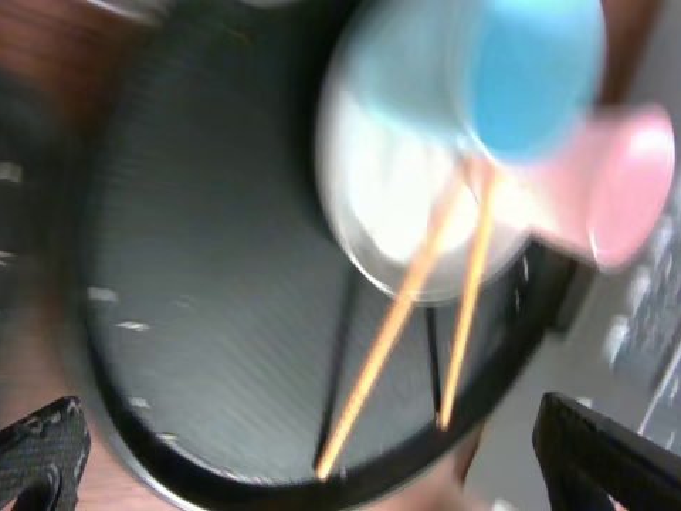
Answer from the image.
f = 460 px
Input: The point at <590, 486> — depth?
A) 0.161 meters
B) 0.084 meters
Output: B
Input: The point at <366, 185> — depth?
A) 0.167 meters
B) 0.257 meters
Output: B
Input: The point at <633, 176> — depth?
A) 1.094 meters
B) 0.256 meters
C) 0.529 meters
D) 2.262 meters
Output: B
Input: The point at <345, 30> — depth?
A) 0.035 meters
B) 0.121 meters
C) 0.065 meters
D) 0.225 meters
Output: D
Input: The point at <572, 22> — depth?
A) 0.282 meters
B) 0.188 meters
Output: B
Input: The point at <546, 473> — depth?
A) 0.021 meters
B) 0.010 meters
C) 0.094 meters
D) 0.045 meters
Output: C
